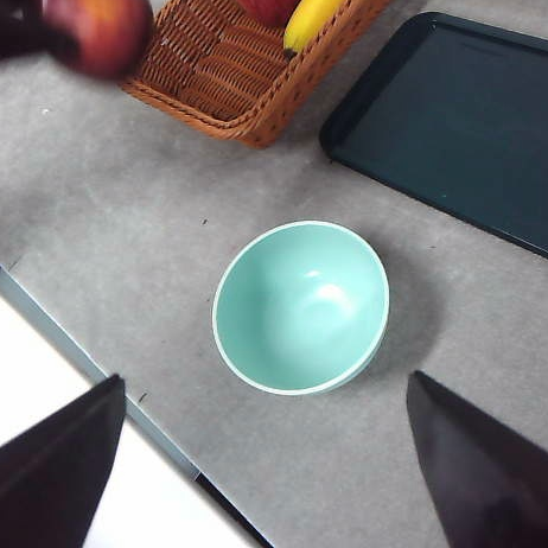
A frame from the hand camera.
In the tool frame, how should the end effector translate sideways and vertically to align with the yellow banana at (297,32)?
right by 0.027 m; up by 0.089 m
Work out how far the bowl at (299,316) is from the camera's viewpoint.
0.398 m
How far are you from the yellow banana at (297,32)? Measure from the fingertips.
0.407 m
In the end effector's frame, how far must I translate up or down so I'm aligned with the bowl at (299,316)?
down by 0.110 m
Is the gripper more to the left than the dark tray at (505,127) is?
yes
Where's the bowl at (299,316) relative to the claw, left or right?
right
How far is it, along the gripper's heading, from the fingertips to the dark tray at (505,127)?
0.307 m
